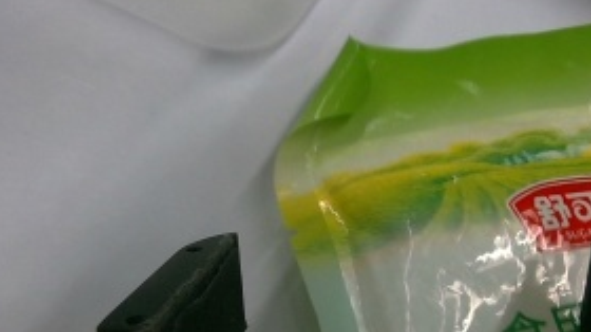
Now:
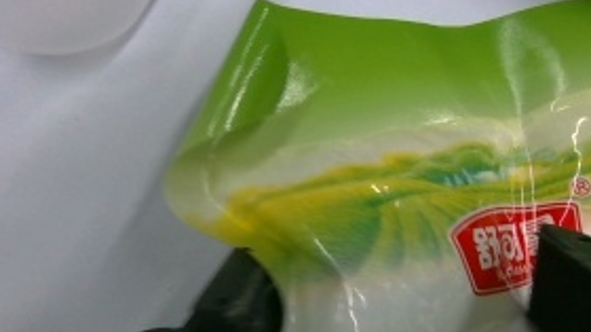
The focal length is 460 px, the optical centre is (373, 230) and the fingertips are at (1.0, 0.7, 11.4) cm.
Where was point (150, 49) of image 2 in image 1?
[300, 51]
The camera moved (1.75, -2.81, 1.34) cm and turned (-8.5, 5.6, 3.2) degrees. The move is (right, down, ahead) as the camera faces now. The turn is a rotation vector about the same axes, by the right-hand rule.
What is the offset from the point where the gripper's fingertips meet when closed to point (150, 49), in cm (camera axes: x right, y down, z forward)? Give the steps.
Same point in image 1: (300, 51)
Lens distortion: small
Without the rotation = (300, 51) rotated by (8.5, -5.6, -3.2) degrees = (233, -32)
Disparity in x = 233 - 150 = 83 px
Pixels from centre = 233 - 373 = -140 px
Depth = (focal length * move right - pixels from centre * move ahead) / disparity = (460 * 1.75 - (-140) * 1.34) / 83 = (805 - (-187.6)) / 83 = 992.6 / 83 = 12.0 cm
Right of the camera = (x - centre x) * depth / focal length = (150 - 373) * 12.0 / 460 = -5.8 cm
Down from the camera = (y - centre y) * depth / focal length = (49 - 230) * 12.0 / 460 = -4.7 cm
From the fingertips = (right, down, depth) - fingertips = (-5.8, -4.7, 12.0) - (1.0, 0.7, 11.4) = (-6.8, -5.4, 0.6) cm
Is that point where the fingertips would close? no
